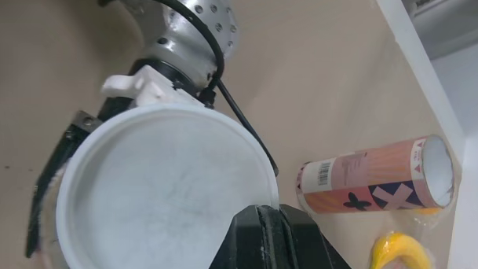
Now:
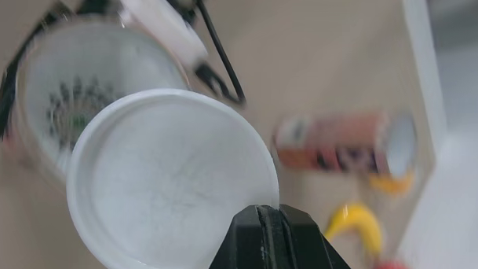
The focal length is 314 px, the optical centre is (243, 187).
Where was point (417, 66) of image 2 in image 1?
[419, 81]
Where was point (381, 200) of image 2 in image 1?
[418, 222]
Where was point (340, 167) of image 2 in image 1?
[375, 201]
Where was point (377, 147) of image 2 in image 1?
[414, 176]
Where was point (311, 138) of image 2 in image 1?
[339, 178]
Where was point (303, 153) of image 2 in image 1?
[333, 194]
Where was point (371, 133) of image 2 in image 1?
[403, 162]
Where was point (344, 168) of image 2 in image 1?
[381, 202]
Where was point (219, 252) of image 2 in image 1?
on the gripper
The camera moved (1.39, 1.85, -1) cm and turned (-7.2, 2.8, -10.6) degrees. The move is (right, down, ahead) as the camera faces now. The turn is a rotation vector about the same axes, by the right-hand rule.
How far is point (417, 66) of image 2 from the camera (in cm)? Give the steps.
Match in image 1: (419, 81)
Lens distortion: small
With the camera's turn undone = (419, 81) rotated by (7.2, -2.8, 10.6) degrees = (427, 73)
Shift in x = 427 - 417 = 10 px
Pixels from centre = 427 - 243 = 184 px
Depth = (focal length · move right - pixels from centre · move ahead) / shift = (314 · 1.39 - 184 · (-1)) / 10 = (436.46 - (-184)) / 10 = 620.46 / 10 = 62.0 cm
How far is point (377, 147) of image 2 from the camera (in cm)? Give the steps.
Match in image 1: (414, 176)
Lens distortion: small
With the camera's turn undone = (414, 176) rotated by (7.2, -2.8, 10.6) degrees = (398, 167)
Shift in x = 398 - 377 = 21 px
Pixels from centre = 398 - 243 = 155 px
Depth = (focal length · move right - pixels from centre · move ahead) / shift = (314 · 1.39 - 155 · (-1)) / 21 = (436.46 - (-155)) / 21 = 591.46 / 21 = 28.2 cm
